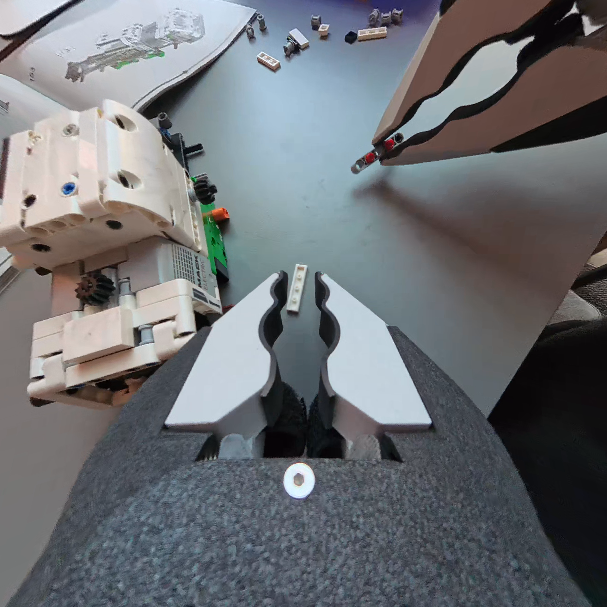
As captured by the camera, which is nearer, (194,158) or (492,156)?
(492,156)

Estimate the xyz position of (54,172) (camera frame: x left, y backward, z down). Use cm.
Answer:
(9.9, -10.1, -5.2)

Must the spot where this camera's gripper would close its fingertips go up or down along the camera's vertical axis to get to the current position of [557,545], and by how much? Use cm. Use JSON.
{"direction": "down", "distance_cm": 11.9}

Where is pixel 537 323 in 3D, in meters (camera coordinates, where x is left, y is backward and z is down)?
(-0.131, -0.143, 0.011)

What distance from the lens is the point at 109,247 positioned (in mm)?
115

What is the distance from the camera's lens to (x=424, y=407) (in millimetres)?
68

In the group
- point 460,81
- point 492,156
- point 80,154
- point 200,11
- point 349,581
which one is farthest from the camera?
point 200,11

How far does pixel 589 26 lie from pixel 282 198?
0.237 m

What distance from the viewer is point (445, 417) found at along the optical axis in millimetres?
65

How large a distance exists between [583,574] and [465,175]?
20.9cm

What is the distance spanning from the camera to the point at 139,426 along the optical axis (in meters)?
0.063

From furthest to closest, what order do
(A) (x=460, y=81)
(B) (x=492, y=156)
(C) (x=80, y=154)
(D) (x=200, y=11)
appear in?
(D) (x=200, y=11), (A) (x=460, y=81), (B) (x=492, y=156), (C) (x=80, y=154)

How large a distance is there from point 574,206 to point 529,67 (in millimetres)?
101

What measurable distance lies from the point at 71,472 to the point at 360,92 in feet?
1.106

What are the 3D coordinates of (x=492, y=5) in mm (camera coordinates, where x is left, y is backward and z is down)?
(-73, -99, -115)

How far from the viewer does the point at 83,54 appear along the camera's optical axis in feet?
0.807

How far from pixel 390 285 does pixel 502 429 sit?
10.0 cm

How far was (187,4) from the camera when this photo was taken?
0.272 m

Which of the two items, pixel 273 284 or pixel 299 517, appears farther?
pixel 273 284

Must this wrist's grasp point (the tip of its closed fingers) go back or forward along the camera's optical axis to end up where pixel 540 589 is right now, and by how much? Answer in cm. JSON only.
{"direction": "back", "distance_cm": 11.5}

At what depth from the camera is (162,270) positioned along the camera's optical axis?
11.1 cm

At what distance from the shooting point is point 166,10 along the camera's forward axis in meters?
0.273

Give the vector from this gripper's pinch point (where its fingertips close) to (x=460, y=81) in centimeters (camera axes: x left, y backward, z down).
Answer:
(-12.1, -4.5, -15.8)

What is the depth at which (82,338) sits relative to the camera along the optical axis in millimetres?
99

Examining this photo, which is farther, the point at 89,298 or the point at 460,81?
the point at 460,81

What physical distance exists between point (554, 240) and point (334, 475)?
193 mm

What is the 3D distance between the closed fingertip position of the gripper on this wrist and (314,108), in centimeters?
15.7
